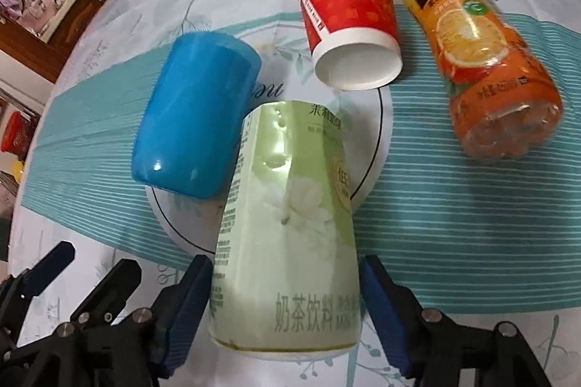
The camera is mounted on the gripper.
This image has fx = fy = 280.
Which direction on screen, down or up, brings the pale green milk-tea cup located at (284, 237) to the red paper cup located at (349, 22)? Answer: up
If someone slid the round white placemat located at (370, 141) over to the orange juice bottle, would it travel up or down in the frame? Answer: up
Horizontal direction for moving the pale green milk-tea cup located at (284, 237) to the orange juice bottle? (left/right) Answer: right
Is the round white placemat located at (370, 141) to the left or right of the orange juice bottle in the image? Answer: left
